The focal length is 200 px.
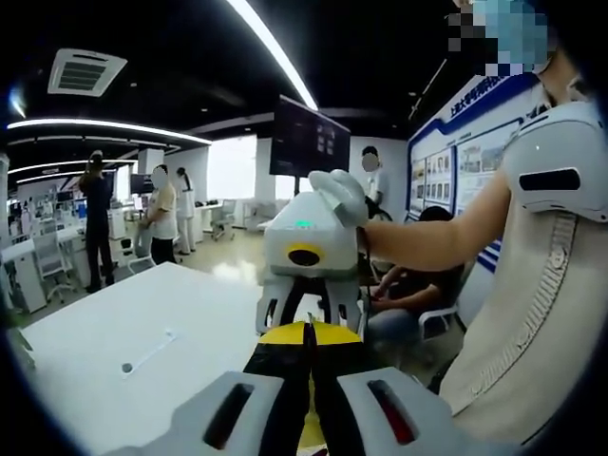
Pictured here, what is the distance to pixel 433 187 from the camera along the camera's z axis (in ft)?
8.552

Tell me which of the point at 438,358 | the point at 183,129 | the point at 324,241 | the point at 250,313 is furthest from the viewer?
the point at 183,129

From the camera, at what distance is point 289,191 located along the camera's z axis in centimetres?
501.7

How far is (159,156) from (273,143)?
6.547 meters

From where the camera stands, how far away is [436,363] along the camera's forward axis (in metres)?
1.084

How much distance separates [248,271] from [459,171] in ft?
10.370

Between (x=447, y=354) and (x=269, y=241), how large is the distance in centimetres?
191.0

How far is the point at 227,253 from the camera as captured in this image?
358.1cm

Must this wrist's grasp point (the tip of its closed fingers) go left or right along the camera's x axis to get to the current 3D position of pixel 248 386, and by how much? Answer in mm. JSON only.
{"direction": "left", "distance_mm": 17}

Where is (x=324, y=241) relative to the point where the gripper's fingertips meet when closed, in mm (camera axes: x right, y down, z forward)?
(14, -41, 10)

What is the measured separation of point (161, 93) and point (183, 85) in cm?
48.4

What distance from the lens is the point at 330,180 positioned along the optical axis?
5.96 inches

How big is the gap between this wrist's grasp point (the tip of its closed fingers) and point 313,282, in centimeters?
5.6

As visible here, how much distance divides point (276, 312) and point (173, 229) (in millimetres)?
2309

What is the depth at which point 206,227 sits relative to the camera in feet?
14.848

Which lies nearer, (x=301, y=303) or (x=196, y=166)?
(x=301, y=303)

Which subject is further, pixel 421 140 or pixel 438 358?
pixel 421 140

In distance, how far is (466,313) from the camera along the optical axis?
1444mm

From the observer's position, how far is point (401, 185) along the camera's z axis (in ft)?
14.036

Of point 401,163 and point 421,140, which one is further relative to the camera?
point 401,163

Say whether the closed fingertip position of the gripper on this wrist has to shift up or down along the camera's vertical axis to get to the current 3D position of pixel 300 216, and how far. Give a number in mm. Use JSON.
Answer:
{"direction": "up", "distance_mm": 59}

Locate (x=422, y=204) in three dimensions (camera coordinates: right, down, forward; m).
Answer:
(2.021, -0.413, 3.135)

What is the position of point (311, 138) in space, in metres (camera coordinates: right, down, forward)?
(0.015, -0.431, 0.898)

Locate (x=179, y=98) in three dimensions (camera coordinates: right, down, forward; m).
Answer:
(-2.320, -2.335, 2.493)

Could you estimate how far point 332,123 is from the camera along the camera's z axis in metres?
1.002

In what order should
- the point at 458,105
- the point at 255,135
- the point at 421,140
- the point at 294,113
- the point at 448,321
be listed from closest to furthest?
the point at 294,113
the point at 448,321
the point at 458,105
the point at 421,140
the point at 255,135

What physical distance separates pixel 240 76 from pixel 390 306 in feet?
11.042
